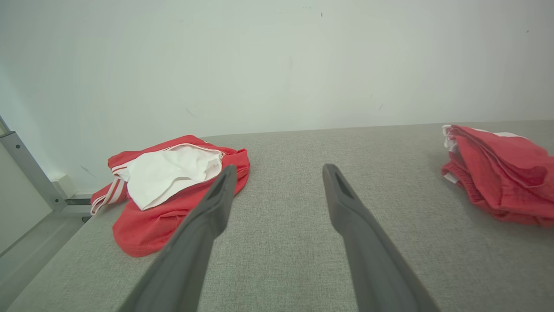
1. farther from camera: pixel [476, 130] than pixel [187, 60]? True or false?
false
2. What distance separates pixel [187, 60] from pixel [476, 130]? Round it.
64 centimetres
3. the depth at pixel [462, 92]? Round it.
59 centimetres
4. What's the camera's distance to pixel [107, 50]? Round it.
56 centimetres
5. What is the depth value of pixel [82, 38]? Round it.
55 centimetres
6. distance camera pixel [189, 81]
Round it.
59 centimetres
